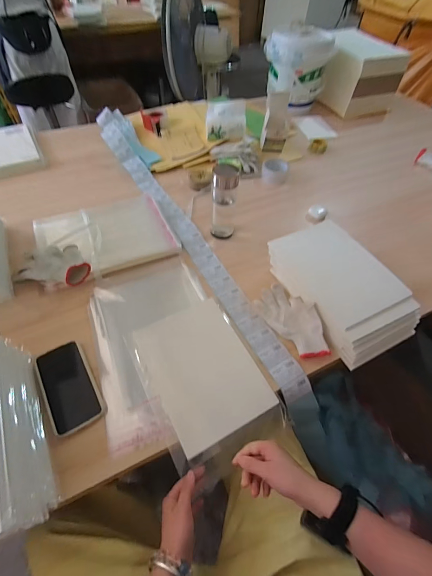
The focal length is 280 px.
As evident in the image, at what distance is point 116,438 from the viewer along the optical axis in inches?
18.84

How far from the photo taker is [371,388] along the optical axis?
3.484 feet

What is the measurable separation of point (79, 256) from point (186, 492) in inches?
20.86

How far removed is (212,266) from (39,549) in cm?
61.2

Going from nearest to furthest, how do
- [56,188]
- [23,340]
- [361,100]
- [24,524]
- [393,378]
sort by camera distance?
[24,524]
[23,340]
[56,188]
[393,378]
[361,100]

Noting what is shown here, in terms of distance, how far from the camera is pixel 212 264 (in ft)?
2.352

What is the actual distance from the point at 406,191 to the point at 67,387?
3.977ft

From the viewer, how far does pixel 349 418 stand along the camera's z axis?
40.47 inches

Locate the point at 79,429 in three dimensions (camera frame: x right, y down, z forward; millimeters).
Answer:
(-230, 238, 476)

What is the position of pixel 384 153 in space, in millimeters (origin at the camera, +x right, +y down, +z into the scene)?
(670, -536, 1126)

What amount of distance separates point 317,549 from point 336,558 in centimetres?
2.7

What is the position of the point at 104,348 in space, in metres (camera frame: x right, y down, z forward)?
(-0.224, 0.121, 0.569)

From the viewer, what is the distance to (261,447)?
0.433m

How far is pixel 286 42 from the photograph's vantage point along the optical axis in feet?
3.584

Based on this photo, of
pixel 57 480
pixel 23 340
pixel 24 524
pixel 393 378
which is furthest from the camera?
pixel 393 378

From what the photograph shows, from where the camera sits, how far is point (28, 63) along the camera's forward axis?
1746 mm

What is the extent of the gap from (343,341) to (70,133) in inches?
48.68

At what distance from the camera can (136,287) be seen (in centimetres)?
65.9

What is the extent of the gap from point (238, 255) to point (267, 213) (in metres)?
0.196

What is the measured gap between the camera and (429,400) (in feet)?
3.024

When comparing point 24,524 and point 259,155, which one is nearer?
point 24,524

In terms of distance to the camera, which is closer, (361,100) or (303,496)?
(303,496)

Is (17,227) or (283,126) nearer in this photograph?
(17,227)
